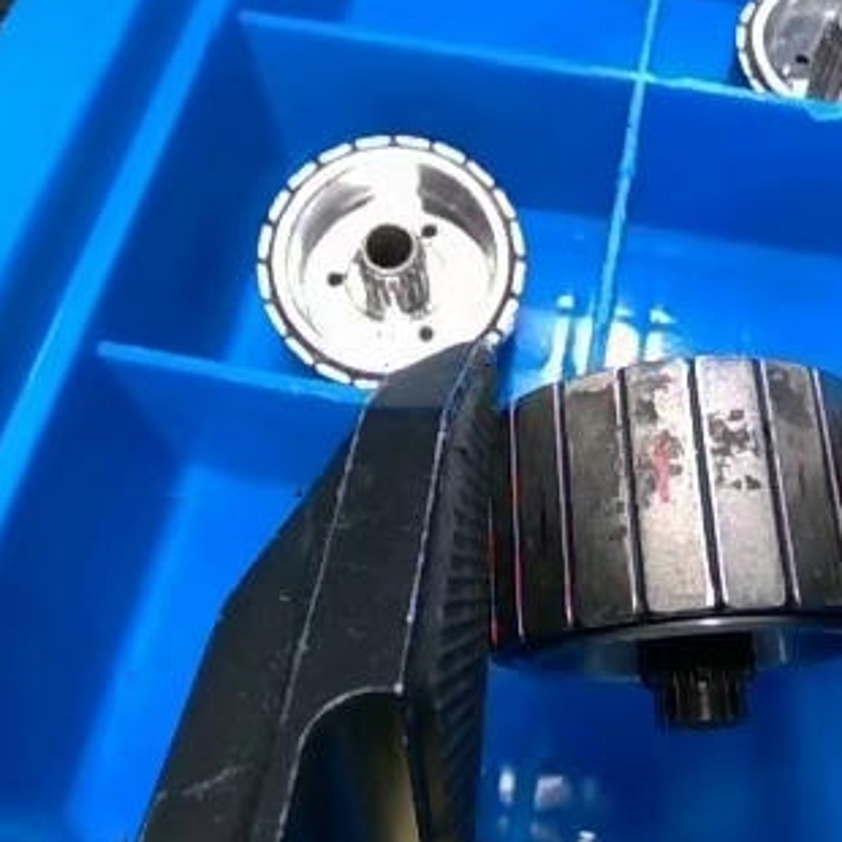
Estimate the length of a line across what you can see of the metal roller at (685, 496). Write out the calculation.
Actual span: about 3.0 cm
Opposite edges: (678, 361), (698, 727)
Span in the image = sqrt((698 - 678)^2 + (727 - 361)^2) = 367 px
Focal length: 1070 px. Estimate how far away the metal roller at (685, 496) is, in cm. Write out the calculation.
Depth = focal length * actual span / span in the image = 1070 * 3.0 / 367 = 8.7 cm
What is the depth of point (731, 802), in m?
0.120
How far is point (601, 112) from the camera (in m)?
0.145
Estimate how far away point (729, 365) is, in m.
0.088
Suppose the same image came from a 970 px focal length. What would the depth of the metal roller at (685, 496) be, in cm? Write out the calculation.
Depth = focal length * actual span / span in the image = 970 * 3.0 / 367 = 7.9 cm
